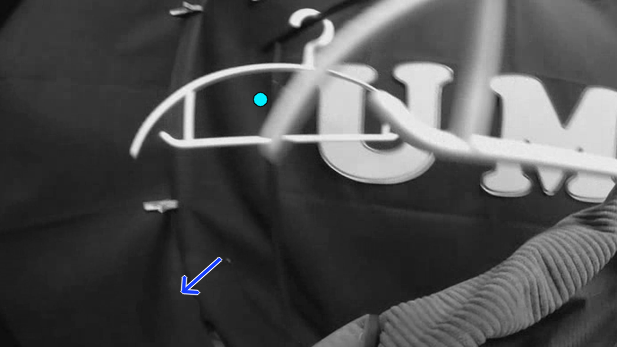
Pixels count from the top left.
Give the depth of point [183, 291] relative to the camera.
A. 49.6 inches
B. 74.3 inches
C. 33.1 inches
C
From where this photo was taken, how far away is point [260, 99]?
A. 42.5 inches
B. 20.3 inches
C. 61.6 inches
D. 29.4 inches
D
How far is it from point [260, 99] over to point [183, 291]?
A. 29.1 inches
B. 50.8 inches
A
